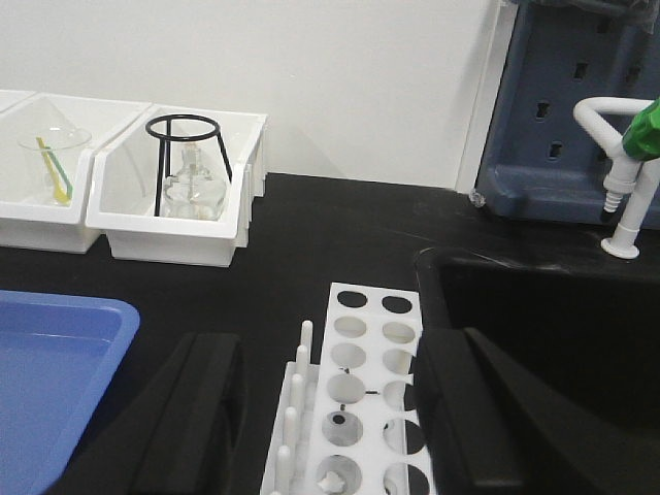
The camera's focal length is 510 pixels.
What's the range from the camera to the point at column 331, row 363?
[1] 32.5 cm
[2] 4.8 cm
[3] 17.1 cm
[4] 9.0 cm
[1]
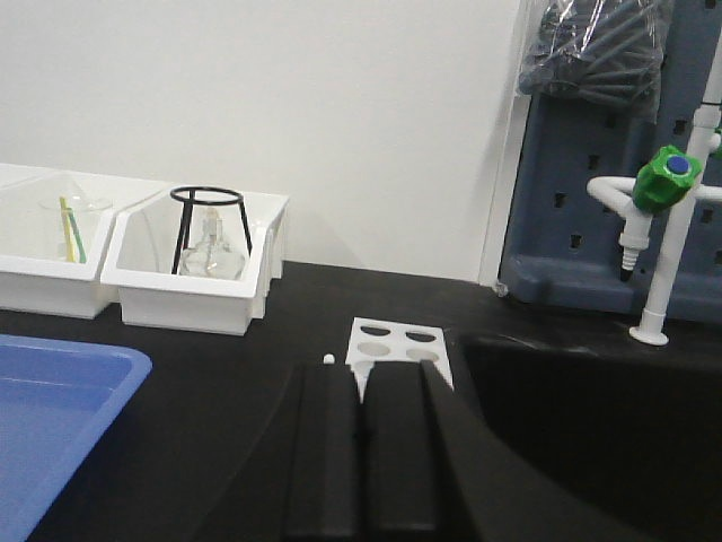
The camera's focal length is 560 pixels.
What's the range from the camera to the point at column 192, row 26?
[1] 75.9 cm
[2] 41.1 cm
[1]
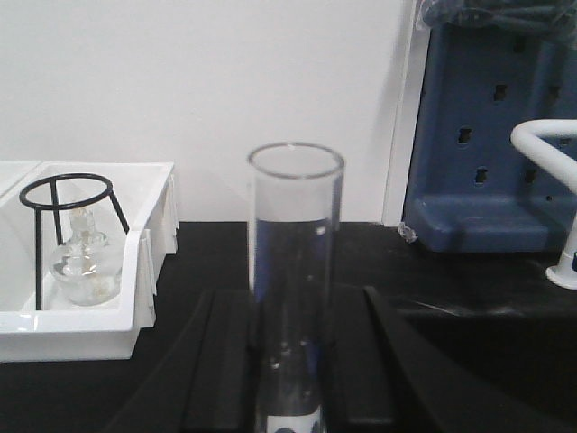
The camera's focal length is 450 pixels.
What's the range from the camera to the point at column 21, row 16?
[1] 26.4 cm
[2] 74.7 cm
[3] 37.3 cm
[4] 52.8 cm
[4]
